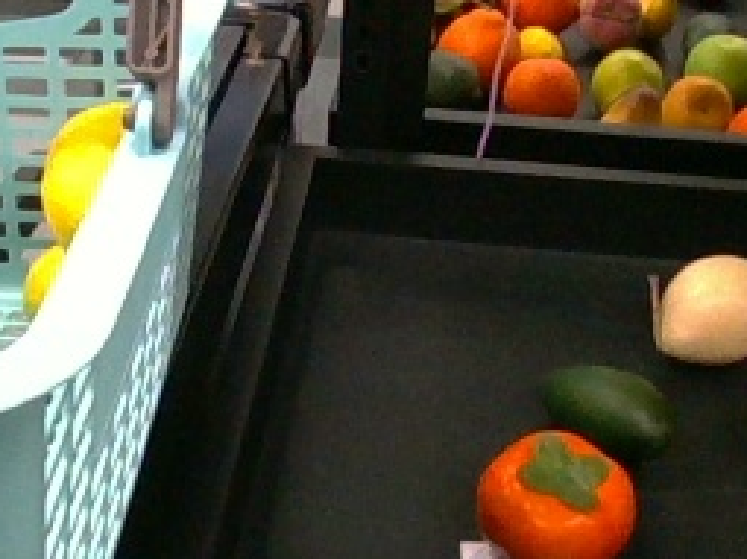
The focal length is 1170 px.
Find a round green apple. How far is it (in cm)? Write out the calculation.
Position in the image: (625, 68)
Endpoints: (590, 88), (656, 63)
Size in the image = sqrt((656 - 590)^2 + (88 - 63)^2) = 71 px
True size: about 7.1 cm
Depth = focal length * true size / size in the image = 1170 * 7.1 / 71 = 117.0 cm
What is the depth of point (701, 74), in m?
1.173
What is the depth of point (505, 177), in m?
0.948
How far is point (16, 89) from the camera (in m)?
0.551
